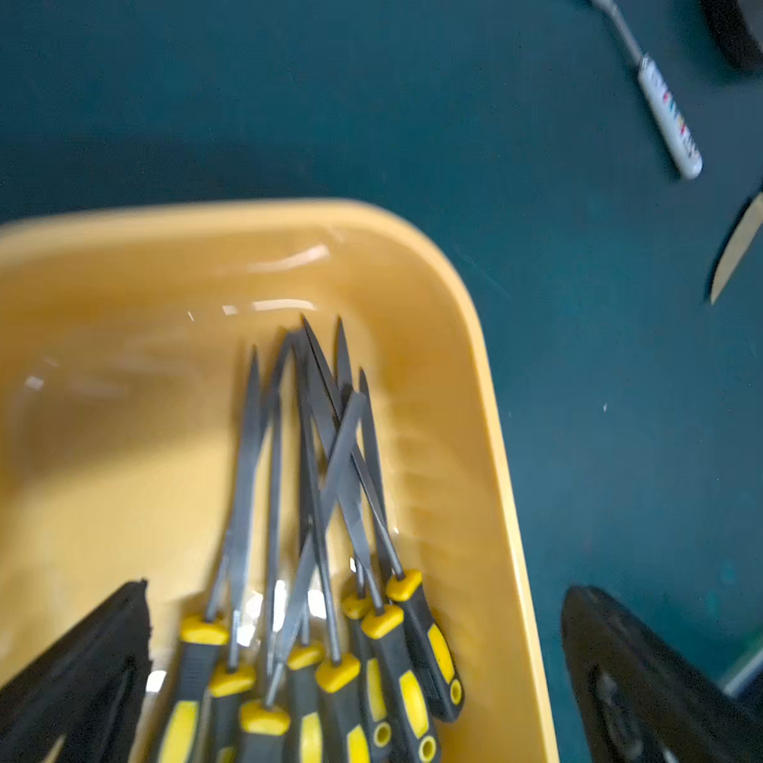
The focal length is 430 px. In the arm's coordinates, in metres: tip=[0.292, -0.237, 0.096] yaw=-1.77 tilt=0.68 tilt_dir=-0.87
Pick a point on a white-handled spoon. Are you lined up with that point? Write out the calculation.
White-handled spoon: pixel (667, 112)
Spot straight below the gripper: (270, 514)
Error right in the image ≈ 0.272 m
Error up in the image ≈ 0.224 m
Image right, in the arm's axes = (cos(yaw), sin(yaw)) = (cos(-1.77), sin(-1.77)) = (-0.198, -0.980)
Image up, in the arm's axes = (-sin(yaw), cos(yaw)) = (0.980, -0.198)
Move = error right × image right + error up × image up = 0.272 × (-0.198, -0.980) + 0.224 × (0.980, -0.198) = (0.166, -0.311) m
Target = tip + move = (0.292, -0.237) + (0.166, -0.311) = (0.458, -0.548) m
Length of the move = √(0.166² + (-0.311)²) = 0.353 m
Lined up (within 0.02 m)? 0.353 ≥ 0.02, so no
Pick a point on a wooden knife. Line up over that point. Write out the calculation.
Wooden knife: pixel (755, 220)
Spot straight below the gripper: (270, 514)
Error right in the image ≈ 0.393 m
Error up in the image ≈ 0.173 m
Image right, in the arm's axes = (cos(yaw), sin(yaw)) = (cos(-1.77), sin(-1.77)) = (-0.198, -0.980)
Image up, in the arm's axes = (-sin(yaw), cos(yaw)) = (0.980, -0.198)
Move = error right × image right + error up × image up = 0.393 × (-0.198, -0.980) + 0.173 × (0.980, -0.198) = (0.092, -0.419) m
Target = tip + move = (0.292, -0.237) + (0.092, -0.419) = (0.384, -0.656) m
Length of the move = √(0.092² + (-0.419)²) = 0.429 m
Already lined up (within 0.02 m)? 0.429 ≥ 0.02, so no
